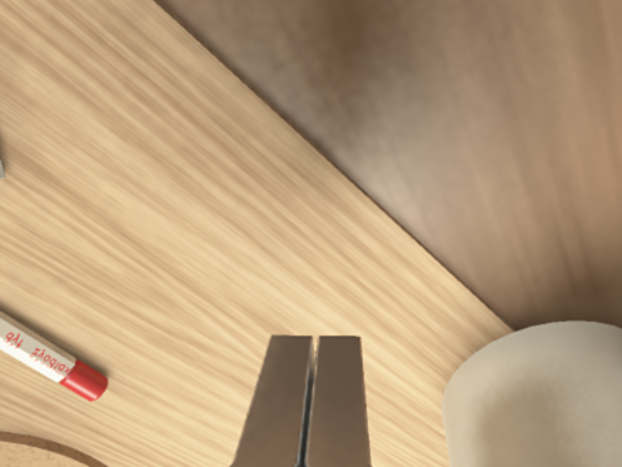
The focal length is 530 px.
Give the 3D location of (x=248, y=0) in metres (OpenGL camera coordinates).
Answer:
(-0.013, 0.048, -0.117)

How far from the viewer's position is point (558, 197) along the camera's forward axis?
0.136 m

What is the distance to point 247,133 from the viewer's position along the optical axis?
0.428 ft

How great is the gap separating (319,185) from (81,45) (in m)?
0.060

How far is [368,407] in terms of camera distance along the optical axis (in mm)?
185

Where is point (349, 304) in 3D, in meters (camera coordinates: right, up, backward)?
(0.012, -0.022, -0.158)

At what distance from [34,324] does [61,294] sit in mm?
17

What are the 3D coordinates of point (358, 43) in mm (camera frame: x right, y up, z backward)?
(11, 42, -119)

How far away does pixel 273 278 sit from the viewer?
15.5 cm

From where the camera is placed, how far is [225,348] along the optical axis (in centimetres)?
17.2

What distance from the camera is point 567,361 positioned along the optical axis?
5.67 inches

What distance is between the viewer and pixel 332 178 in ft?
0.444

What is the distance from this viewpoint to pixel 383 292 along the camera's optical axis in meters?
0.155

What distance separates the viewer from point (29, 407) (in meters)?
0.194
